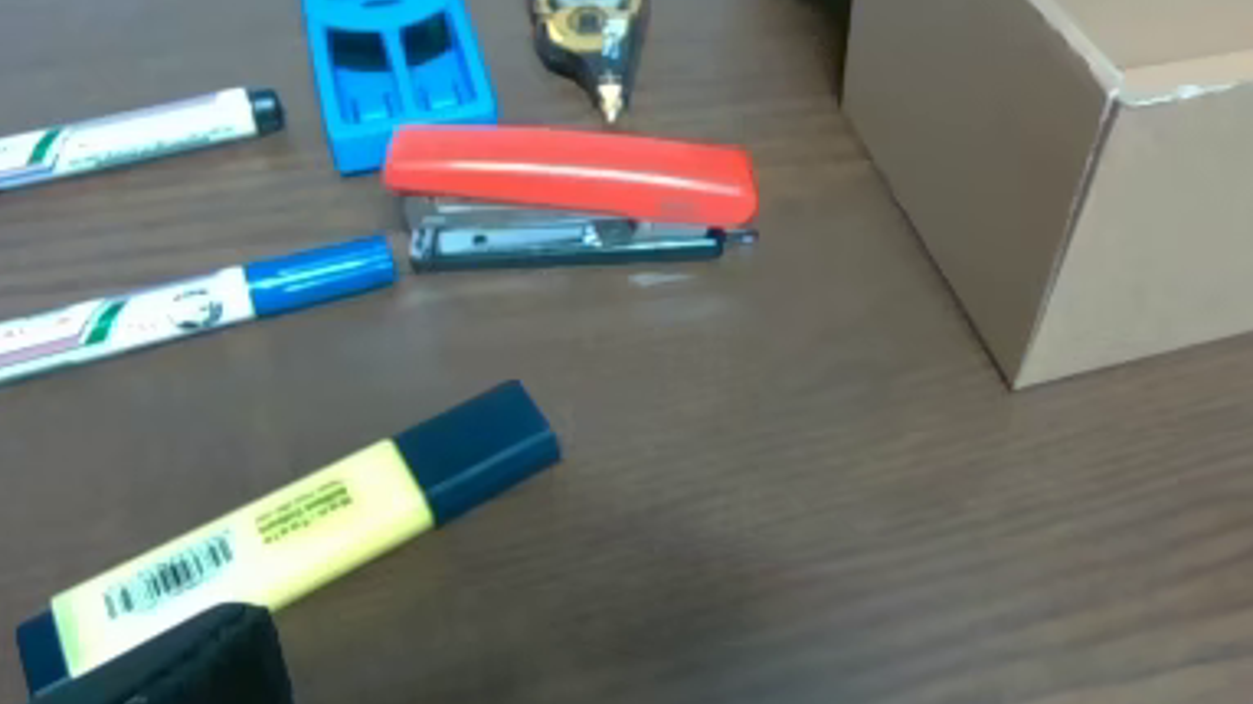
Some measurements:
If the highlighter @ (325, 522) slid sideways at a constant speed, which way, right or left, would get it out of the photo sooner? Answer in JSON.
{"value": "left"}
If someone named the wrong side of the highlighter @ (325, 522) for the red bar @ (652, 178) from the camera's view, which side would the error say: right or left? Answer in JSON.
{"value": "left"}
